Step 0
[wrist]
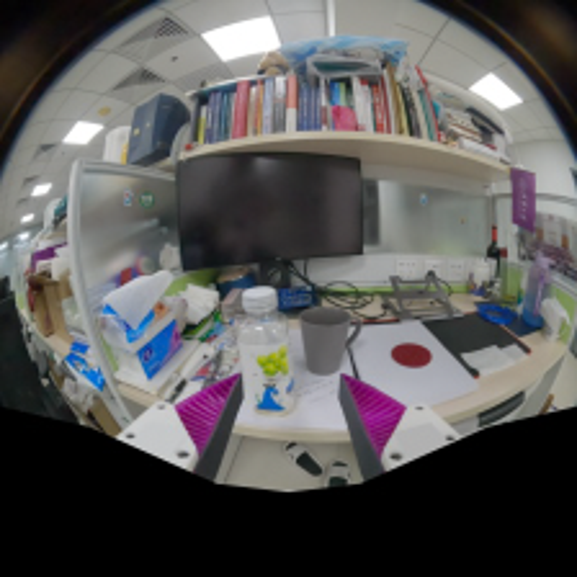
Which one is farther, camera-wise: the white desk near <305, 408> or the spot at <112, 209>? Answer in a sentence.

The spot at <112, 209> is the farther one.

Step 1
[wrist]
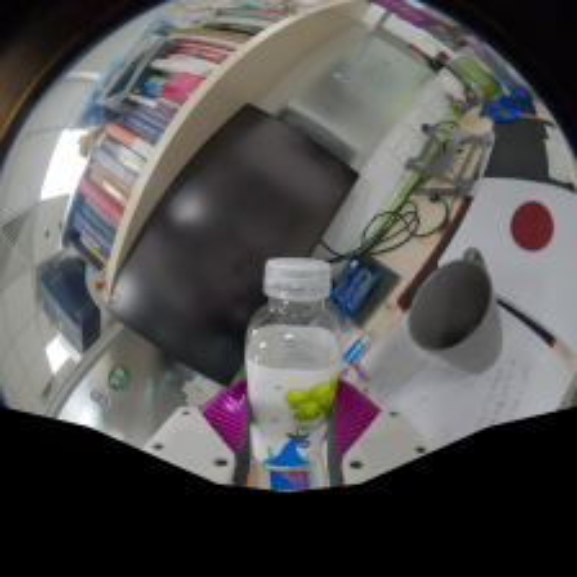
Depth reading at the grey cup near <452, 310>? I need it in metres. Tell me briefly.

0.18 m.

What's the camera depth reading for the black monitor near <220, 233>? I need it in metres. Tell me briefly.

Looks like 0.40 m.

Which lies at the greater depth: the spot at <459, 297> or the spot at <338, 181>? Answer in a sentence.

The farther one is the spot at <338, 181>.

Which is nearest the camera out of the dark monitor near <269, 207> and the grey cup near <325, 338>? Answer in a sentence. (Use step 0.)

The grey cup is closer.

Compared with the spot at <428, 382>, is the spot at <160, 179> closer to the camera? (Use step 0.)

no

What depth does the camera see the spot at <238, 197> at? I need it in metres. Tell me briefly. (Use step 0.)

Around 0.56 m.

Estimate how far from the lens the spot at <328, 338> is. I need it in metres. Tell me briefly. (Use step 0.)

Close to 0.34 m.

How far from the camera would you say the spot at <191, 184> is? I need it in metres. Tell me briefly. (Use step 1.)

Approximately 0.37 m.

